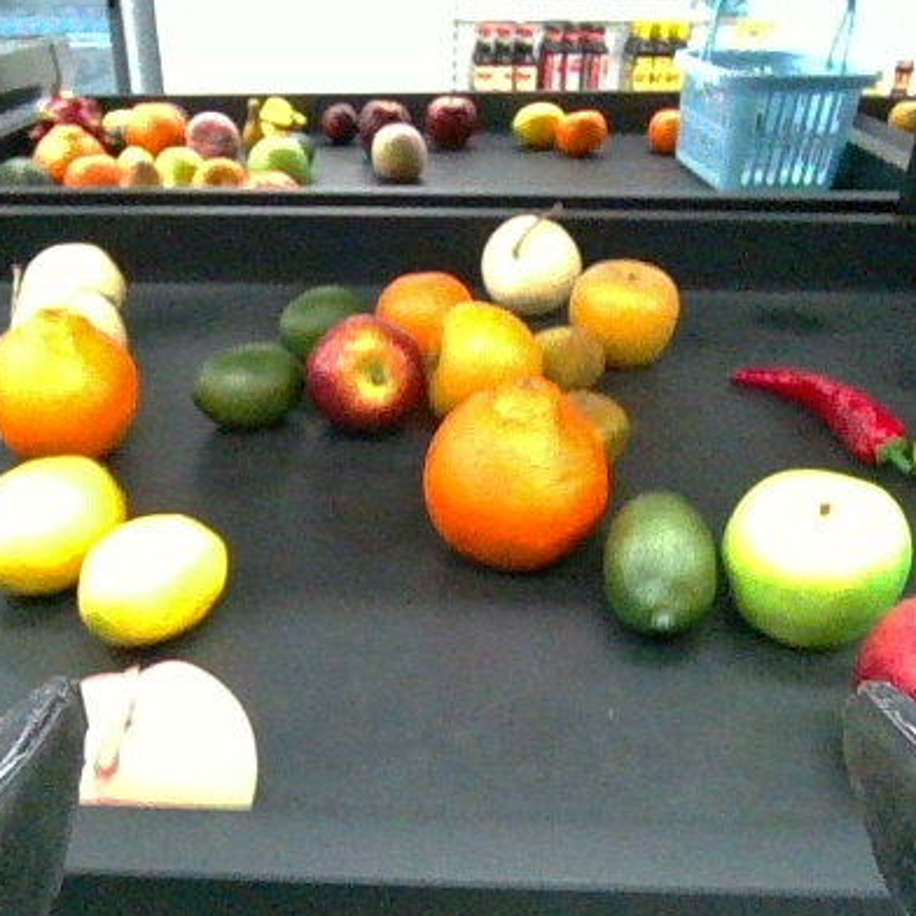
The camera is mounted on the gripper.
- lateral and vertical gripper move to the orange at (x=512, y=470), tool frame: 62 millimetres to the right, 163 millimetres down
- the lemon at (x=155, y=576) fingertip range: 374 millimetres
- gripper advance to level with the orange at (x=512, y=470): 365 millimetres
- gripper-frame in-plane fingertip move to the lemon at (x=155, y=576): 119 millimetres to the left, 188 millimetres down
